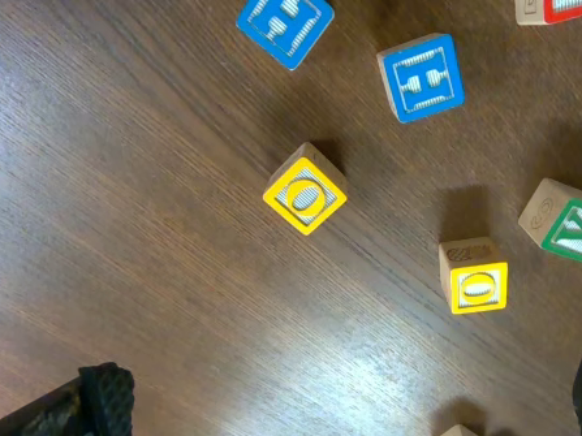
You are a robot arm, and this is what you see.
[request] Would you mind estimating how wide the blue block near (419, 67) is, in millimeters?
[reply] Approximately 31mm
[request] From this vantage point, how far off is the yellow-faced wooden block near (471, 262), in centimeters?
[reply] Approximately 22.6cm
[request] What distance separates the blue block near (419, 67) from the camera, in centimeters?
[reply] Approximately 18.0cm
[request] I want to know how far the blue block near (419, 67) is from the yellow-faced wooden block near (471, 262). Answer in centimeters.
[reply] Approximately 10.4cm
